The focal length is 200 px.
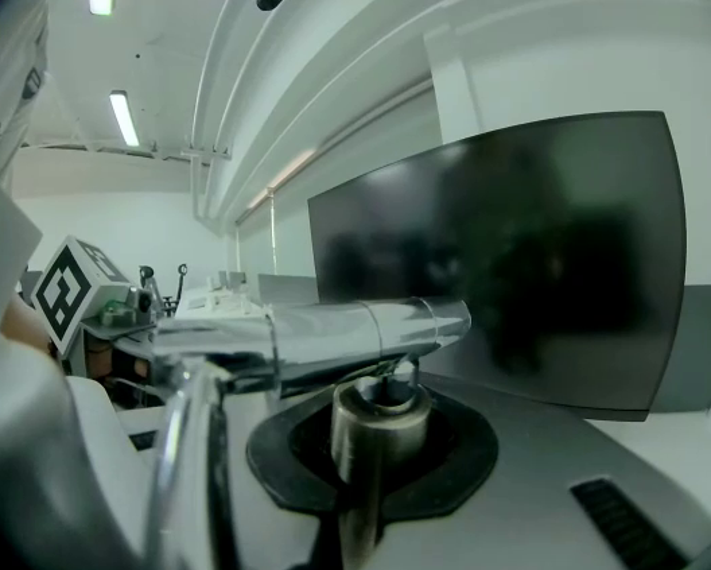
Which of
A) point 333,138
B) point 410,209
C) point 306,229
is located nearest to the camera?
point 410,209

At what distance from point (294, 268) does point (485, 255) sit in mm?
1489

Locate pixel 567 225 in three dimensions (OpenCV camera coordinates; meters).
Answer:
(0.211, -0.055, 0.134)

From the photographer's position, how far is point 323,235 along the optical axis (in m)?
0.423

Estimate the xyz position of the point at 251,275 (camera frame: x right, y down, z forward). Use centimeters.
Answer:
(-140.0, -10.7, 261.4)

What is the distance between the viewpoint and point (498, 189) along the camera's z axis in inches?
6.95

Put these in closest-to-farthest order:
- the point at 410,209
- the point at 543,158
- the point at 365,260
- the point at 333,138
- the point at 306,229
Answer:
the point at 543,158 < the point at 410,209 < the point at 365,260 < the point at 333,138 < the point at 306,229

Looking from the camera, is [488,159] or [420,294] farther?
[420,294]

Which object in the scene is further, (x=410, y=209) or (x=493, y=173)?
(x=410, y=209)

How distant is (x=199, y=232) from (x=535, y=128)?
14.342 feet

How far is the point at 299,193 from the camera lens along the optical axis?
138.0 cm

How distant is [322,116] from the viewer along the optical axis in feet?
2.739

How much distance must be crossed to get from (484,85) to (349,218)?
477mm

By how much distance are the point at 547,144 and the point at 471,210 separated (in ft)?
0.375

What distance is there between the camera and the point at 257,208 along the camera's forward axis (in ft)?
7.151

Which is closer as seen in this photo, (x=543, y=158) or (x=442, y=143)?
(x=543, y=158)

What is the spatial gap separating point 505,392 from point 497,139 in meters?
0.318

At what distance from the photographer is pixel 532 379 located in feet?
0.611

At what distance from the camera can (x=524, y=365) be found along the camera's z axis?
0.192 meters

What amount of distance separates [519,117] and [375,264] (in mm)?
449

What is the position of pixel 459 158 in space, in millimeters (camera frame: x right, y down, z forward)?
(125, -153, 198)

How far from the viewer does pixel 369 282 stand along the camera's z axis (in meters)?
0.350

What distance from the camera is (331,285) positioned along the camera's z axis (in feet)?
1.425
